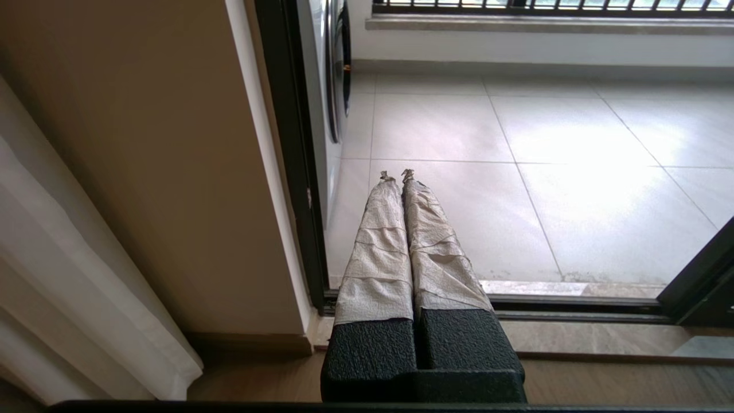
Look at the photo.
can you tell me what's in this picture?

a gripper with cloth-wrapped fingers points through an open sliding door toward a tiled balcony, with a railing at the back, part of what looks like a washing machine and a white curtain on the left.

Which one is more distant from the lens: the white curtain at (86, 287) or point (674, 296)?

point (674, 296)

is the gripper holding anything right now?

no, the gripper isn't holding anything.

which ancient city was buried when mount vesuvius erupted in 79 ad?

pompeii was buried by that eruption, along with nearby towns like herculaneum.

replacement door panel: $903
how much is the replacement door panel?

the replacement door panel is $903.

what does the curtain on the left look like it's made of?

some kind of white fabric

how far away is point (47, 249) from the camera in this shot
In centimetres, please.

77.1

